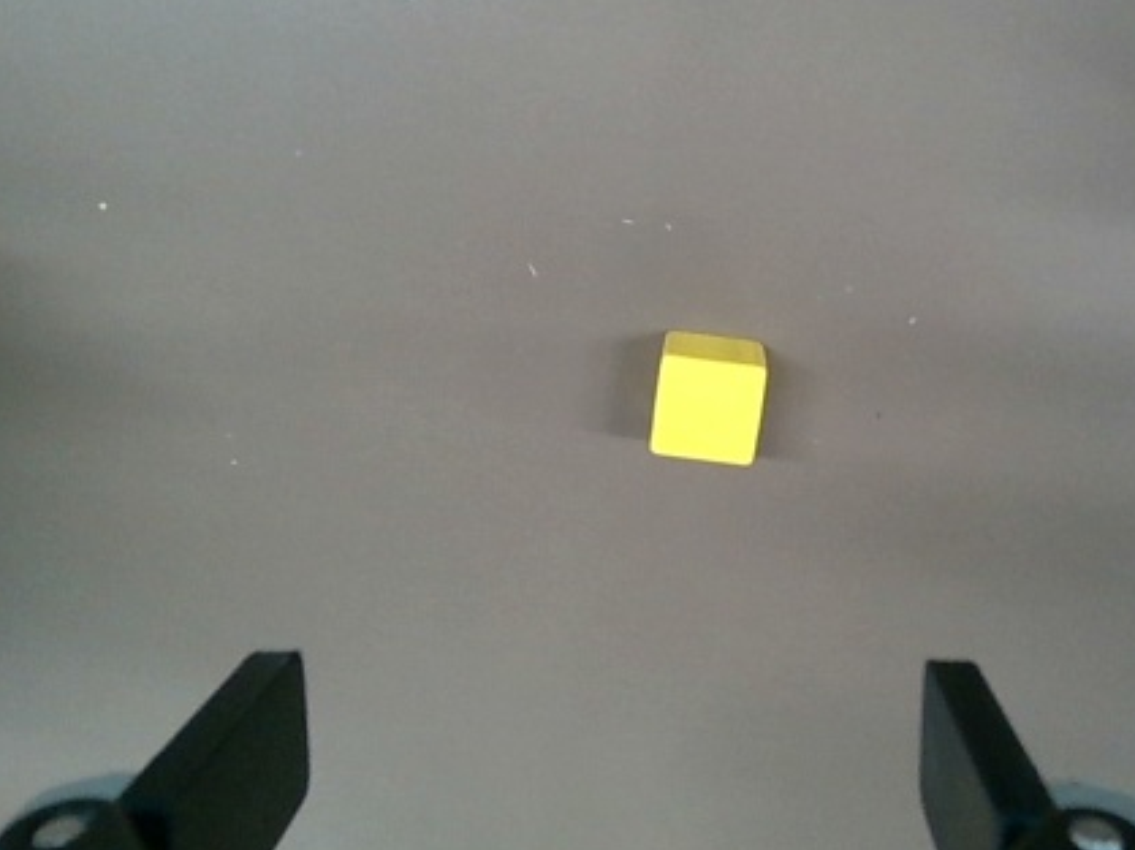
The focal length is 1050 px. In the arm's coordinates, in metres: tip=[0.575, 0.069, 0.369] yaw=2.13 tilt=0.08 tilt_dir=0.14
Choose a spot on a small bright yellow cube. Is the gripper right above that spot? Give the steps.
Small bright yellow cube: at (707, 414)
Going straight down, the gripper lands at: (688, 283)
Gap right in the picture ≈ 0.008 m
Gap up in the picture ≈ -0.055 m
Picture right, in the arm's axes = (cos(yaw), sin(yaw)) = (cos(2.13), sin(2.13)) = (-0.531, 0.848)
Picture up, in the arm's axes = (-sin(yaw), cos(yaw)) = (-0.848, -0.531)
Move = gap right × picture right + gap up × picture up = 0.008 × (-0.531, 0.848) + (-0.055) × (-0.848, -0.531) = (0.042, 0.036) m
Target = tip + move = (0.575, 0.069) + (0.042, 0.036) = (0.617, 0.105) m
Distance to move = √(0.042² + 0.036²) = 0.055 m
Lined up (within 0.02 m)? 0.055 ≥ 0.02, so no
